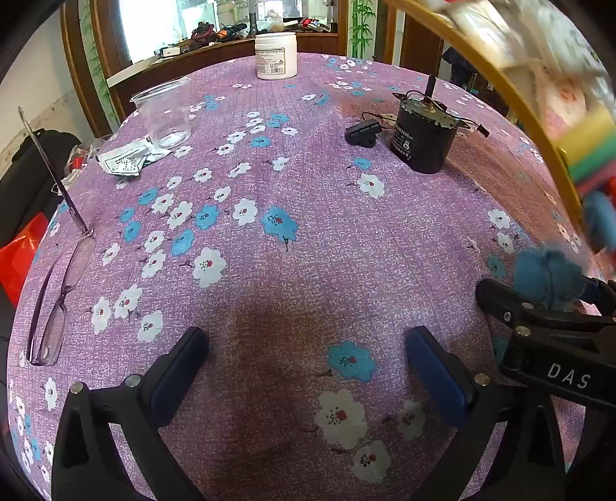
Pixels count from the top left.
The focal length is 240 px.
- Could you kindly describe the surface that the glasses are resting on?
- The glasses are resting on a table covered with a purple cloth patterned with white and blue flowers.
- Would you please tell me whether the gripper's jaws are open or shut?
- The gripper's jaws are open.
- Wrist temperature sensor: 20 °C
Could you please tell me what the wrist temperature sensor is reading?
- The wrist temperature sensor is reading 20 °C.
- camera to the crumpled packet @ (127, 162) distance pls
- About 7.4 inches from the camera.
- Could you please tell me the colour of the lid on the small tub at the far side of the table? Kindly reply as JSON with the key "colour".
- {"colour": "white"}
